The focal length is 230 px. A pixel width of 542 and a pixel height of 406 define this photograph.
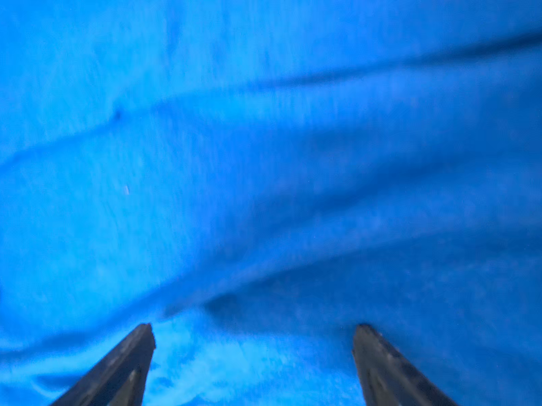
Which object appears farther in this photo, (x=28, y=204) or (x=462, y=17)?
(x=28, y=204)

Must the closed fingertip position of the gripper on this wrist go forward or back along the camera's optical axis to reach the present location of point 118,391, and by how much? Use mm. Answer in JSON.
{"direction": "back", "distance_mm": 27}

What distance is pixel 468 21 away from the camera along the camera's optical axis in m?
0.08

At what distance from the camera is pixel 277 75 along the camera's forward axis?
0.09 m

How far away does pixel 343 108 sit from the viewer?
8.9 cm

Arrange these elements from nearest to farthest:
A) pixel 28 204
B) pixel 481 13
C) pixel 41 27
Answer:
pixel 481 13 → pixel 41 27 → pixel 28 204

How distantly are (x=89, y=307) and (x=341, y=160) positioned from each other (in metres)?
0.15

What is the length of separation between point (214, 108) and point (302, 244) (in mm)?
66

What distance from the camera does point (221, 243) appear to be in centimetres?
10.4

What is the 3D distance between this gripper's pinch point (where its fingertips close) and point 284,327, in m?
0.02

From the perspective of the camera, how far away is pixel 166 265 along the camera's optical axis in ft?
0.36

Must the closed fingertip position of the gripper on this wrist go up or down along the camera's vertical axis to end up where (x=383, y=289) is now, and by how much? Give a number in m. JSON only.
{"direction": "up", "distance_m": 0.019}

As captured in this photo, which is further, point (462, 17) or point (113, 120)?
point (113, 120)

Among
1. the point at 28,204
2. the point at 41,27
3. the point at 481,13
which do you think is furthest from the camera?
the point at 28,204

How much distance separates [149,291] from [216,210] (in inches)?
2.23

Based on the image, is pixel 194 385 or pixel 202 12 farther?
pixel 194 385

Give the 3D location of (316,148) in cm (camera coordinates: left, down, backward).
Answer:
(-1.7, -2.0, -9.2)

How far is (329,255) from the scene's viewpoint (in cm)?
9.6

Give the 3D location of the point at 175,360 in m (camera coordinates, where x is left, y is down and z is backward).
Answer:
(0.050, 0.077, -0.115)

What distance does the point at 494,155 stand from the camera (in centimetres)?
8.3

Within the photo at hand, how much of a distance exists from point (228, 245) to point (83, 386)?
0.206ft

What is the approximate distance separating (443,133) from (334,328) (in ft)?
0.26

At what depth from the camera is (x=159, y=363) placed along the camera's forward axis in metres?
0.12

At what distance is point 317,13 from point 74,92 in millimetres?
117

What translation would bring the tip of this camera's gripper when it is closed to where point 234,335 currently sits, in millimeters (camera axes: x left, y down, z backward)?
(8, 8, -14)

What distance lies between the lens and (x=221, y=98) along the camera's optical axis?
0.10 metres

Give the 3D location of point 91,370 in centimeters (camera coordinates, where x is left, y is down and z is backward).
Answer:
(5.4, 4.7, -6.4)
